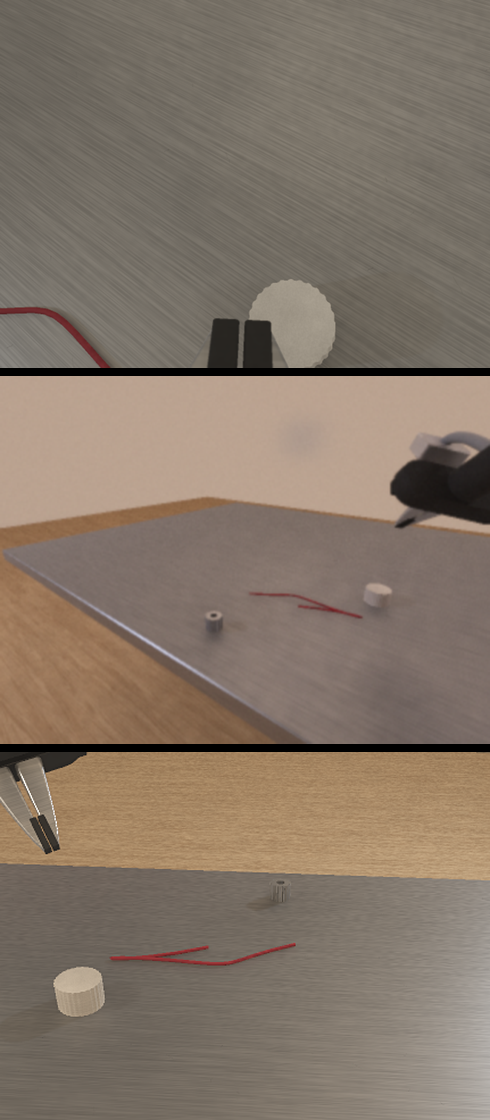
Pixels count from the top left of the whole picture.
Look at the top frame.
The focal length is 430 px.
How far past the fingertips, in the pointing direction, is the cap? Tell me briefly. The along-axis distance from the fingertips to the cap works out to 0.086 m.
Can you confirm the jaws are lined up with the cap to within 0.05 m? no
